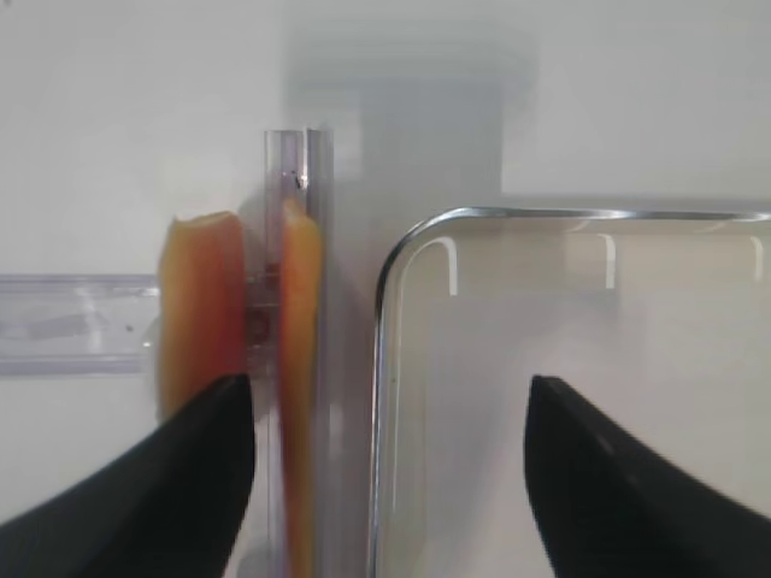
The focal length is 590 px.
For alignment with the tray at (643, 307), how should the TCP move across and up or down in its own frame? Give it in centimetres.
right 9.9 and down 2.9

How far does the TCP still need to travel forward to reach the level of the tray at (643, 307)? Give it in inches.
4.1

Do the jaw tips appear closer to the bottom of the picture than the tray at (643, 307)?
yes

